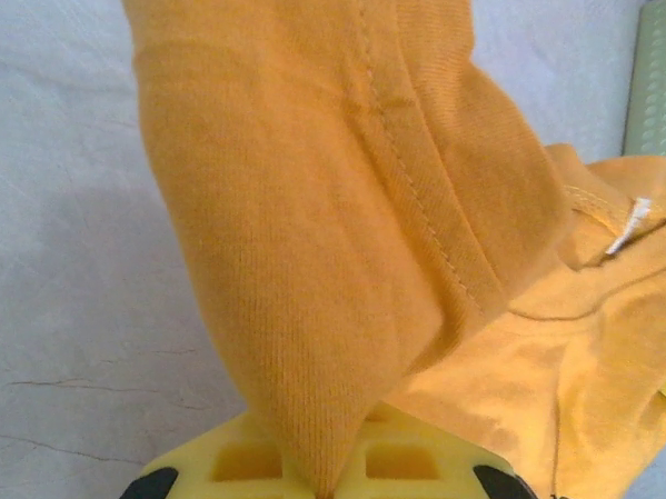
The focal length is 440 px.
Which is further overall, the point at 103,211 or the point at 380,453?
the point at 103,211

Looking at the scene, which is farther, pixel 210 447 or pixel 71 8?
pixel 71 8

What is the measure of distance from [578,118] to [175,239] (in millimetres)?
385

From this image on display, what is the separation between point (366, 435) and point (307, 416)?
13 millimetres

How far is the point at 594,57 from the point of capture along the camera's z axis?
432mm

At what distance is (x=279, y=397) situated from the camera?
6.3 cm

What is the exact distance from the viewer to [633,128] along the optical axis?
455mm

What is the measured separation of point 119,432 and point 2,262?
7.2 centimetres

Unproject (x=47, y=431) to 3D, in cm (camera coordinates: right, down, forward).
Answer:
(-9.7, 6.2, 14.3)

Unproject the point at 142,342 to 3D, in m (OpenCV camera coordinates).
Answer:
(-0.073, 0.036, 0.164)

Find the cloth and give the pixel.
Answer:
(338, 209)

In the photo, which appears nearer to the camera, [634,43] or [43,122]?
[43,122]

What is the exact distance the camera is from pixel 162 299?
6.70 inches

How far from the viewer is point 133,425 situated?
0.525 feet

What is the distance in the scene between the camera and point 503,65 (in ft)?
1.086

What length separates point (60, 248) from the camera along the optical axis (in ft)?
0.492

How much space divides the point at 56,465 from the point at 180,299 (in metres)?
0.070

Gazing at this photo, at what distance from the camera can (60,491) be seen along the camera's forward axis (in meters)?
0.144
